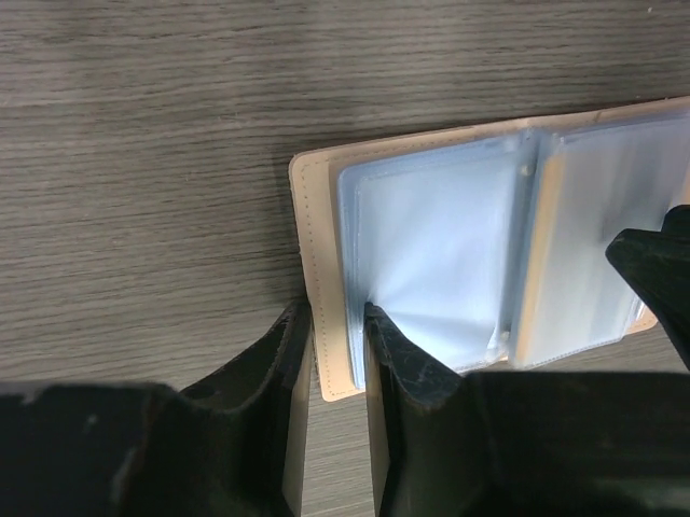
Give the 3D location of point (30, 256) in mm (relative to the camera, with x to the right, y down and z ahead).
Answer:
(-93, -1, 123)

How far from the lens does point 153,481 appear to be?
30mm

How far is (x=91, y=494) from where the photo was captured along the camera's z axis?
0.029m

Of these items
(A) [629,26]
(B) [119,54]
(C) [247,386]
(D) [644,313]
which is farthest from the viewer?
(D) [644,313]

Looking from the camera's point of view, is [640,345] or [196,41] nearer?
[196,41]

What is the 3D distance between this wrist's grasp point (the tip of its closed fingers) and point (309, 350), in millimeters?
29

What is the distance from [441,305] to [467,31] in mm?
92

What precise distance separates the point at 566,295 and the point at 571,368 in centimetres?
5.5

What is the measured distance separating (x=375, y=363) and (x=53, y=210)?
0.100 m

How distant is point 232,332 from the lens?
15.1 cm

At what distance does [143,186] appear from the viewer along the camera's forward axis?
121 millimetres

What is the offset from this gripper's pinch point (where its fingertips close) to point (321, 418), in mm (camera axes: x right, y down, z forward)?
(-7, 50, 33)

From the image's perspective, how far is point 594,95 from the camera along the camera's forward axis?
0.137m

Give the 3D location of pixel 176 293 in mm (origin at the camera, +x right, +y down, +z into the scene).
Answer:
(-56, 11, 139)

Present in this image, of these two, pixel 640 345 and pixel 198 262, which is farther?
pixel 640 345

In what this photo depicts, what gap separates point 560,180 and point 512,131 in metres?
0.025

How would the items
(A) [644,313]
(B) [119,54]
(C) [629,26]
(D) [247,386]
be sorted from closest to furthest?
(D) [247,386], (B) [119,54], (C) [629,26], (A) [644,313]

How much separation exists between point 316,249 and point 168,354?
2.59 inches

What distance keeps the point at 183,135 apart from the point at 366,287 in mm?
75

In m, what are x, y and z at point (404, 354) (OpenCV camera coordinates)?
(0.013, 0.021, 0.094)

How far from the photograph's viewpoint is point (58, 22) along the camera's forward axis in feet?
0.324

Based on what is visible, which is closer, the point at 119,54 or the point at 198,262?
the point at 119,54

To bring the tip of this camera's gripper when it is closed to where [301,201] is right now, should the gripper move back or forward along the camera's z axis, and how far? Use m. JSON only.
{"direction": "back", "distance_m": 0.019}

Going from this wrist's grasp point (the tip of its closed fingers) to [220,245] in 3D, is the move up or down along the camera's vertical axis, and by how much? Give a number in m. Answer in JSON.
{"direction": "up", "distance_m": 0.023}

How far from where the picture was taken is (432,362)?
90 millimetres

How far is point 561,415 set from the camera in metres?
0.032

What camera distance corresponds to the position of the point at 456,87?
0.126 m
